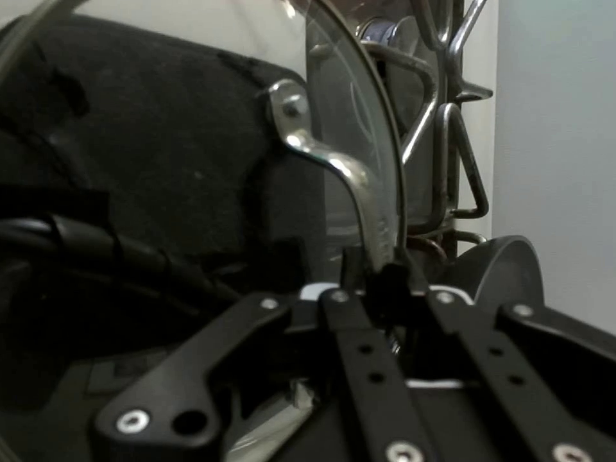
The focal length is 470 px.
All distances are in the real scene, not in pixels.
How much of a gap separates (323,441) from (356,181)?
90 mm

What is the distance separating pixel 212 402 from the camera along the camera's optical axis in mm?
88

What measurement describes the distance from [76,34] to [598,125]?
1.540ft

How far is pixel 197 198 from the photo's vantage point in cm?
18.5

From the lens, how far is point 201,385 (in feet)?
0.301

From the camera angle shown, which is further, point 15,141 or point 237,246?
point 237,246

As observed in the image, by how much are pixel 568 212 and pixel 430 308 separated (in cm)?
42.5

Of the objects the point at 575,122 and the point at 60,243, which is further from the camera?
the point at 575,122

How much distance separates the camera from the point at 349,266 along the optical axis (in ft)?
0.521

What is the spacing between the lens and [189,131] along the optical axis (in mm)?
178

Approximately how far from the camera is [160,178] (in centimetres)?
17.2

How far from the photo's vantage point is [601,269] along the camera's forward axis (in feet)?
1.578

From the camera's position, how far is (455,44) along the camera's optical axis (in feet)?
1.123

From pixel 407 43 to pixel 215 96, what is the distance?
17.0 cm

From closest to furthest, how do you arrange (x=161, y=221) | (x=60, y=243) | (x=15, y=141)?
(x=60, y=243)
(x=15, y=141)
(x=161, y=221)

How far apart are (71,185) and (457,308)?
125 mm

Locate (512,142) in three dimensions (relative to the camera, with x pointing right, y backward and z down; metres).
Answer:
(0.212, -0.501, -0.092)

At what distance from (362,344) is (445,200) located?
25.6cm

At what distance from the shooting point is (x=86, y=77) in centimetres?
14.9

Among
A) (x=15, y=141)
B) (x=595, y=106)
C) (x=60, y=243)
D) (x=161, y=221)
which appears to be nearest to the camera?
(x=60, y=243)

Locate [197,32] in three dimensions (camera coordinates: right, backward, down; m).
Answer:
(-0.043, -0.183, -0.078)

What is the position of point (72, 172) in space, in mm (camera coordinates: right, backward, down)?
(-77, -150, -19)
